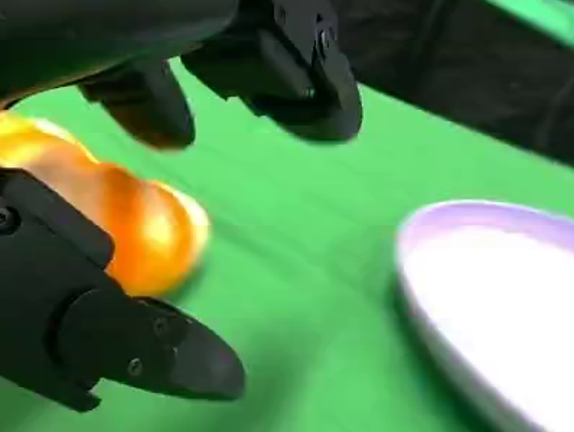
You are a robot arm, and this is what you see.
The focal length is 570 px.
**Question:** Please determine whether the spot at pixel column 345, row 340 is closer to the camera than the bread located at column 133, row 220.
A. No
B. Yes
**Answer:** A.

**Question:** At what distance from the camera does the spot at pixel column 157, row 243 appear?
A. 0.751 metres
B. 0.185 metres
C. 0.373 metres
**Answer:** B.

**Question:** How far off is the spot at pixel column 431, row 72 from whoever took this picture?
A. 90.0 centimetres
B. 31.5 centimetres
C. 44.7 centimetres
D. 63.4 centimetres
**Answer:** A.

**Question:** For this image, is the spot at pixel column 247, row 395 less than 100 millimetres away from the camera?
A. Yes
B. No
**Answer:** B.

